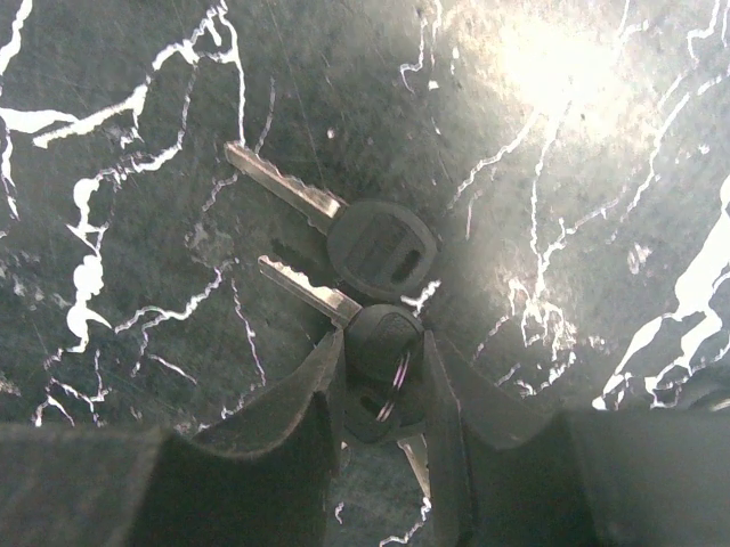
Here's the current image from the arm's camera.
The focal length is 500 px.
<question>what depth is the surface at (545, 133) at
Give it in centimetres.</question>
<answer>12.7</answer>
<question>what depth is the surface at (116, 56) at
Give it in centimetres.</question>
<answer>13.1</answer>
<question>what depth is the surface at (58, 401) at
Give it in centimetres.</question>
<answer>17.2</answer>
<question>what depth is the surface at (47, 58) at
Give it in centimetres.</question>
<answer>13.3</answer>
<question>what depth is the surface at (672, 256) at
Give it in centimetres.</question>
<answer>13.4</answer>
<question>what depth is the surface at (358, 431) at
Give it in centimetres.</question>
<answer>16.2</answer>
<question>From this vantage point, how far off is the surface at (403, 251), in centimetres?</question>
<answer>13.5</answer>
